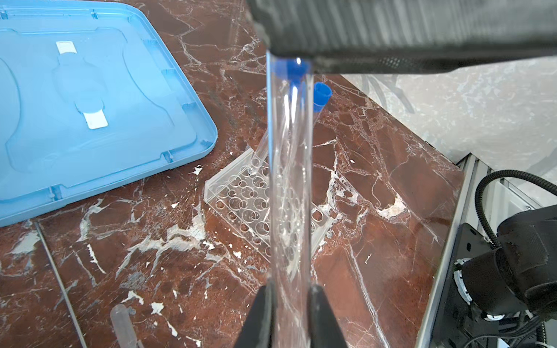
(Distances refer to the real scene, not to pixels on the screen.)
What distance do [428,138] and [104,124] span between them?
0.63 meters

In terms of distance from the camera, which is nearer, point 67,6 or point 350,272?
point 350,272

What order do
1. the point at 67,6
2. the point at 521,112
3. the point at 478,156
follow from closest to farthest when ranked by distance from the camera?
1. the point at 67,6
2. the point at 521,112
3. the point at 478,156

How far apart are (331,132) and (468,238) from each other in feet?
0.86

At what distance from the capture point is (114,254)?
0.25m

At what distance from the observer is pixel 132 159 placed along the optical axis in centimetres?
29.6

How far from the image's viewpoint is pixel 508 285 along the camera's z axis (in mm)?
269

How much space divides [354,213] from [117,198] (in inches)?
11.41

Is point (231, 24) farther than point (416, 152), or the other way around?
point (231, 24)

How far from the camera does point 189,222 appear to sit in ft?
0.92

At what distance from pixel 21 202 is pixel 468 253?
1.750 ft

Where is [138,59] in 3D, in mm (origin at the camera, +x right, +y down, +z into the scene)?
(-215, -167, 387)

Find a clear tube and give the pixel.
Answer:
(289, 187)

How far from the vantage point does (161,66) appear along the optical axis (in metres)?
0.39

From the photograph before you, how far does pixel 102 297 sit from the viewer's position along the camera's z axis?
0.23m

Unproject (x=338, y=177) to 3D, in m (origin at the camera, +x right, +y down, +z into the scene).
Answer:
(0.094, 0.004, 0.380)

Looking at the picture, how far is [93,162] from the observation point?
0.28 meters

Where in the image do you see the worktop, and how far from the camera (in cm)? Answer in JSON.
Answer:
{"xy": [168, 244], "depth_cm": 26.4}

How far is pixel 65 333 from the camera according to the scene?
20.9 cm
